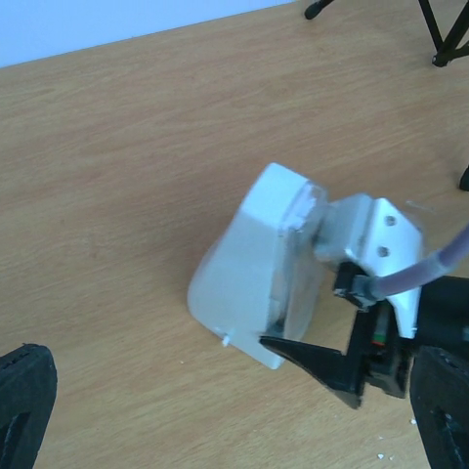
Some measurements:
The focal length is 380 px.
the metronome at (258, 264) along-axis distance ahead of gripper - 134 mm
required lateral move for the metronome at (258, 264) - Right
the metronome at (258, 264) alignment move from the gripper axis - Right: 15 mm, then down: 50 mm
